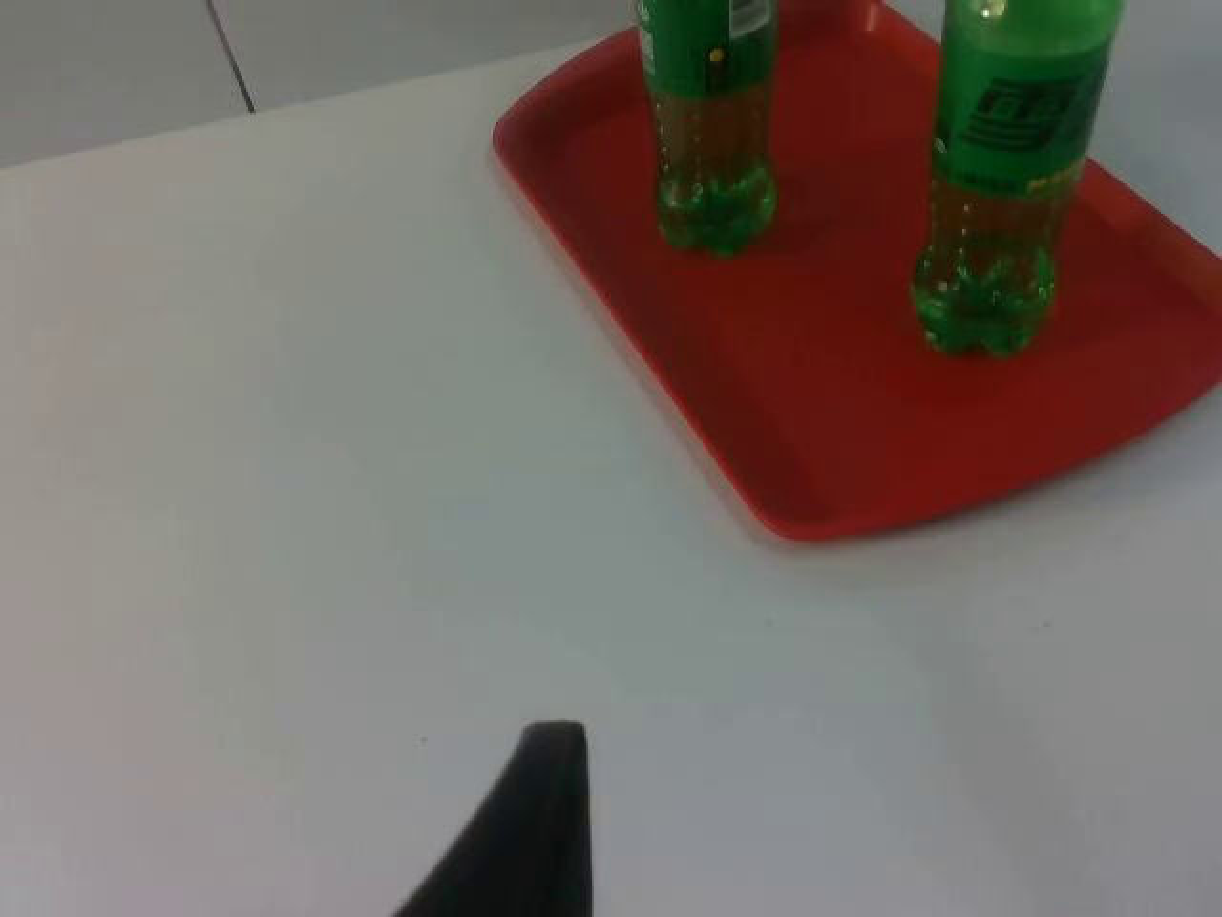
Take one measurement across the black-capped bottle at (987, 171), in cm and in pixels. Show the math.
Actual size ≈ 5.7 cm
Opposite edges: (930, 164), (1078, 182)
Apparent size = sqrt((1078 - 930)^2 + (182 - 164)^2) = 149 px
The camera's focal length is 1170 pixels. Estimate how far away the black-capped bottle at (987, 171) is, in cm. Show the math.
Depth = focal length * actual size / apparent size = 1170 * 5.7 / 149 = 44.8 cm
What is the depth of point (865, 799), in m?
0.409
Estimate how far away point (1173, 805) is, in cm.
39.9
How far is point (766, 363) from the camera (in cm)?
54.1
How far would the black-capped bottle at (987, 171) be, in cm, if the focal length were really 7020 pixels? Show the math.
Depth = focal length * actual size / apparent size = 7020 * 5.7 / 149 = 268.6 cm
